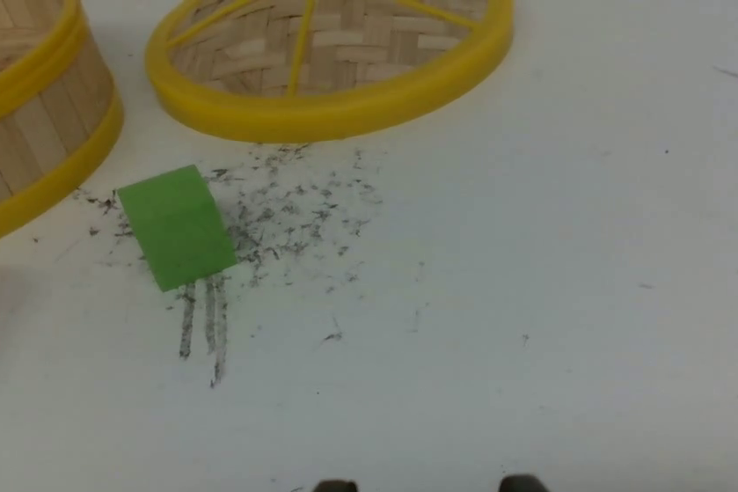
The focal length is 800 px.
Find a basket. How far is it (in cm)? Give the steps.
Location: (275, 71)
Endpoints: (148, 71), (492, 71)
Size in pixels = 492 - 148 = 344 px
Real size ~ 19.5 cm
Distance from the camera = focal length * real size / size in pixels = 800 * 19.5 / 344 = 45.3 cm
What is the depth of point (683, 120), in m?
0.382
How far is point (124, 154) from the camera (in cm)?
42.9
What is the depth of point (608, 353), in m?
0.282
